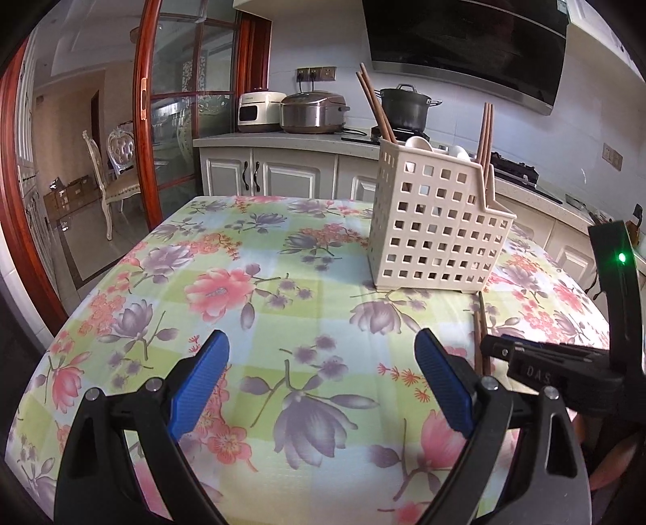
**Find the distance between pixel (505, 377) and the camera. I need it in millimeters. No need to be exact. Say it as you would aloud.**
one hundred sixty-three millimetres

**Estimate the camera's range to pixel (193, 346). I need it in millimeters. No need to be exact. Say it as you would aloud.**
one hundred eighty-four millimetres

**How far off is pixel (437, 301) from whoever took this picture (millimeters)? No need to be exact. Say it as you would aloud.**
two hundred fifty-two millimetres

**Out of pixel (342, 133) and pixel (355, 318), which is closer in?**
pixel (355, 318)

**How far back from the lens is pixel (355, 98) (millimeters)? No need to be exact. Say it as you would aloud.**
one thousand one hundred thirty millimetres

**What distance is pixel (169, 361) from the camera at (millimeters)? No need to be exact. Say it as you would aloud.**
one hundred sixty-seven millimetres

